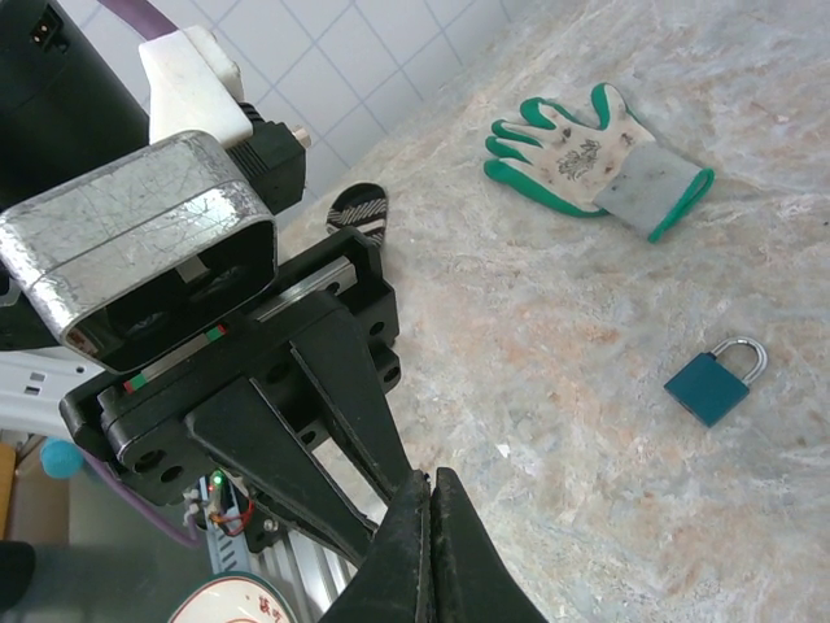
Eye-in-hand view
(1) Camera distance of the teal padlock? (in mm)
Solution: 326
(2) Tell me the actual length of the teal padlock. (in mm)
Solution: 65
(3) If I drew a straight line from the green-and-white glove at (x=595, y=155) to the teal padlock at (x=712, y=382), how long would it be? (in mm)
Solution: 224
